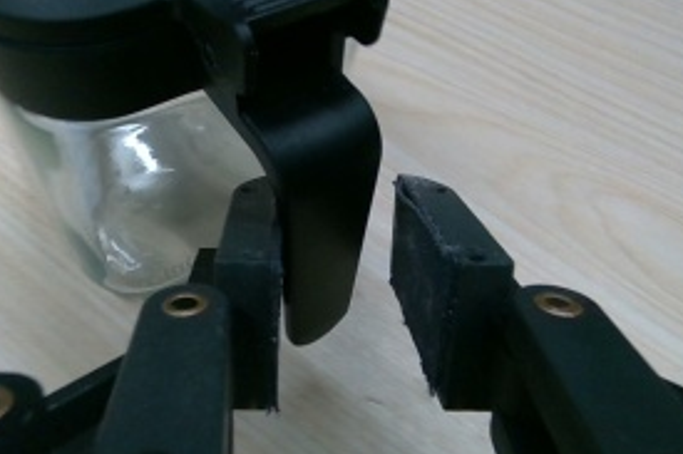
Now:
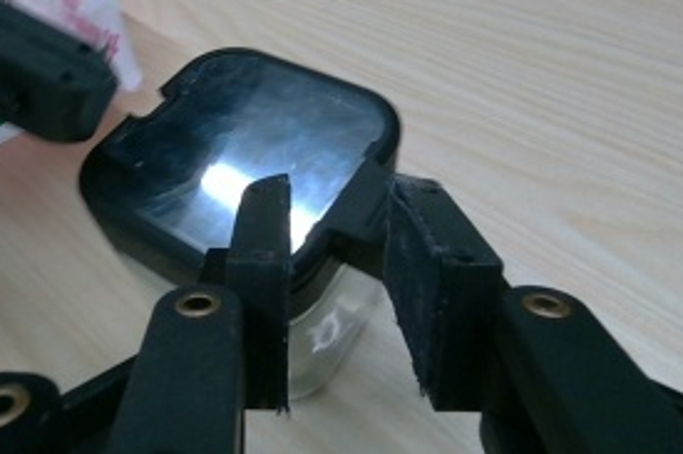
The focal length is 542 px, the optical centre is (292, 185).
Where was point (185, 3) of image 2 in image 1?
out of view
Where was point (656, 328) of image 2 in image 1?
hidden
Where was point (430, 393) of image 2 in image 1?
on the gripper
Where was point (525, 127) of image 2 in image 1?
hidden
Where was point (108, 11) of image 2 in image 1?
out of view
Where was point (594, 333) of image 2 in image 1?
on the gripper
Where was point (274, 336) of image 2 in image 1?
on the gripper
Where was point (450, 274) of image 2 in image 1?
on the gripper
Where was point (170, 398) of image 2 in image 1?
on the gripper
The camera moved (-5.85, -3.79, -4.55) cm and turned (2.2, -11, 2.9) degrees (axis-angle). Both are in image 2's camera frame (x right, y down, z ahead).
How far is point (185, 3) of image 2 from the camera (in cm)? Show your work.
In image 1: out of view, so can't triangulate
Depth by eye ~ 35.1 cm
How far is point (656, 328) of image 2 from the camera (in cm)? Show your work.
In image 1: hidden, so can't triangulate
Depth by eye ~ 19.4 cm
